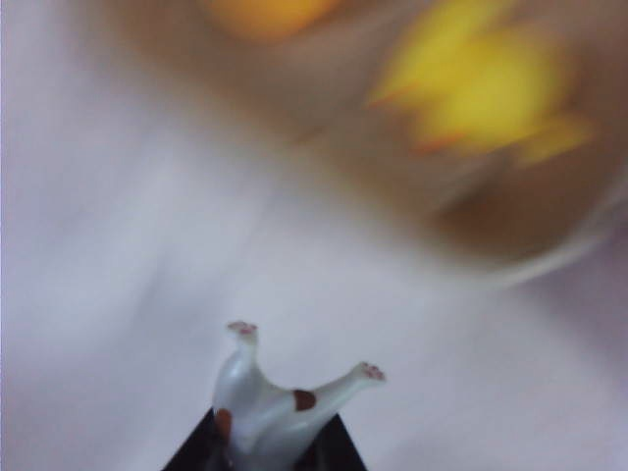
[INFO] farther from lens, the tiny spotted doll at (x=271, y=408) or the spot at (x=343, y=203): The spot at (x=343, y=203)
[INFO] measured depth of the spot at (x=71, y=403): 18.7 cm
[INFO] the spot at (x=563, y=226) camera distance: 17.6 cm
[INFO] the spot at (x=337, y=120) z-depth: 17.9 cm
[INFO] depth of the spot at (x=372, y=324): 18.1 cm
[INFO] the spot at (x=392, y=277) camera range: 18.0 cm
